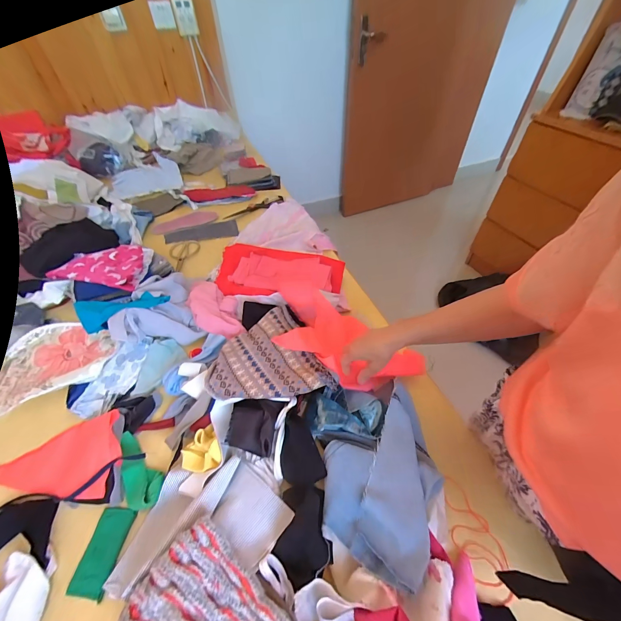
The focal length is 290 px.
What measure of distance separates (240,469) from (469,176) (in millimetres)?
2152

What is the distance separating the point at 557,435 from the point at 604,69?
161.0 cm

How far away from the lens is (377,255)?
6.840 ft

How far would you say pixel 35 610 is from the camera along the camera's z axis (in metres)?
0.36

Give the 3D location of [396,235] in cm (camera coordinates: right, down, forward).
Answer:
(60.5, -52.6, 201.2)

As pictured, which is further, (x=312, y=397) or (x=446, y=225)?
(x=446, y=225)

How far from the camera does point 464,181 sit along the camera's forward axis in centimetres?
188.2

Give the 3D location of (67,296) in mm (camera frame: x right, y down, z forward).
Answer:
(-611, -35, 719)

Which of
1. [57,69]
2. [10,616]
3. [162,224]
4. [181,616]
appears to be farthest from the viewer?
[57,69]

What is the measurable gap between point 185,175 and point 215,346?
811mm

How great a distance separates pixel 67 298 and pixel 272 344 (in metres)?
0.57

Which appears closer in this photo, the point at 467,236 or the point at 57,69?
the point at 57,69

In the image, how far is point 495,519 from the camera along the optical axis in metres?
0.45

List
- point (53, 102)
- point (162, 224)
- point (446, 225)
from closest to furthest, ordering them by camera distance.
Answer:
point (162, 224) → point (53, 102) → point (446, 225)

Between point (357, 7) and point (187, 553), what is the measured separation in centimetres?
107.7

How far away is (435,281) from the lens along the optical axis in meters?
2.41

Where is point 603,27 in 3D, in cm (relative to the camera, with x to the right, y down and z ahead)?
(103.6, -99.9, 100.9)

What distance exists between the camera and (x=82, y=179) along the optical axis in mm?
978

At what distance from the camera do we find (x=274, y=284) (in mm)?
704

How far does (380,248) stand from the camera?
2053mm

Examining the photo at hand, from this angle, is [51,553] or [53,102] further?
[53,102]

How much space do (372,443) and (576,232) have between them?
0.40m

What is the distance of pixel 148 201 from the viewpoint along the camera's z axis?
40.16 inches
